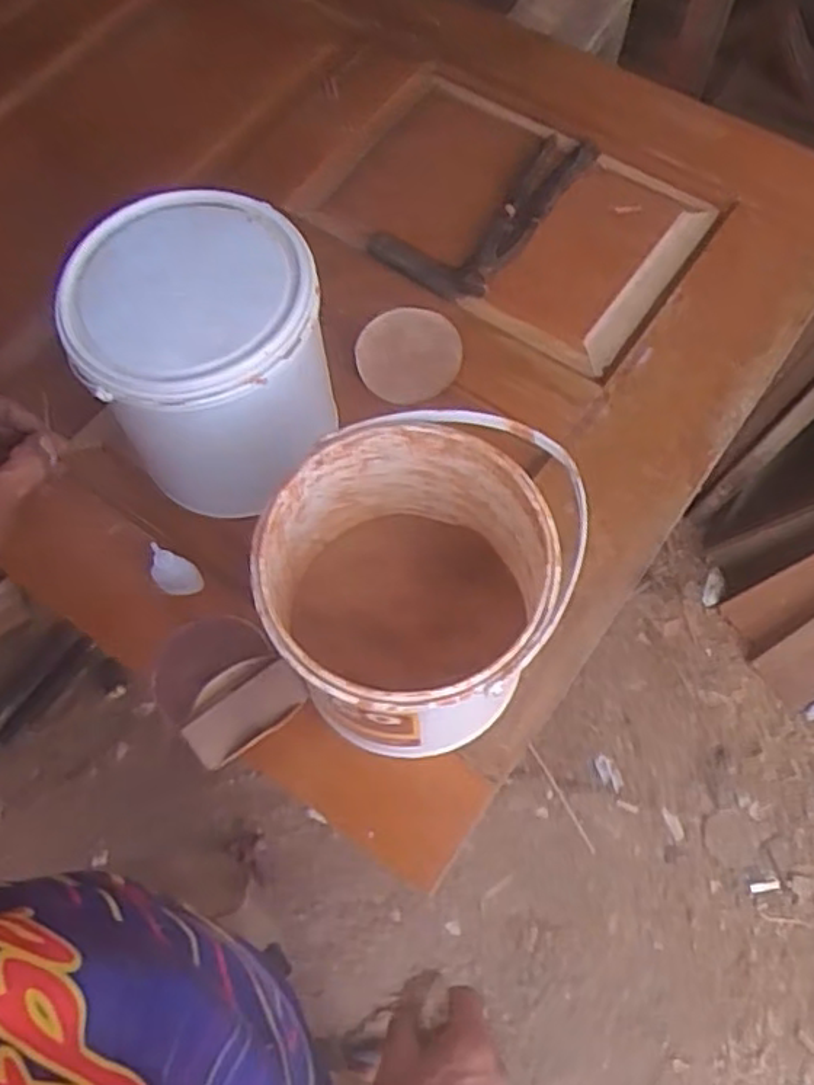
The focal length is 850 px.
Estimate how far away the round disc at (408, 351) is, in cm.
78.4
